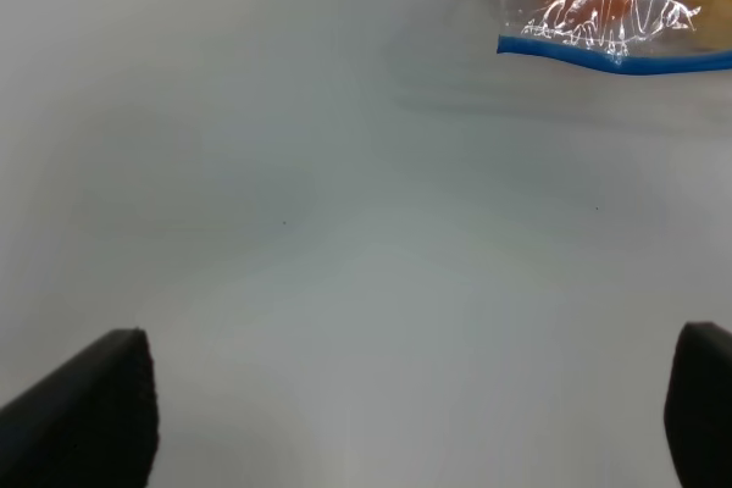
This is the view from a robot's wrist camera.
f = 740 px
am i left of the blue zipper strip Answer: yes
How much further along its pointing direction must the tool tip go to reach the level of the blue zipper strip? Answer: around 399 mm
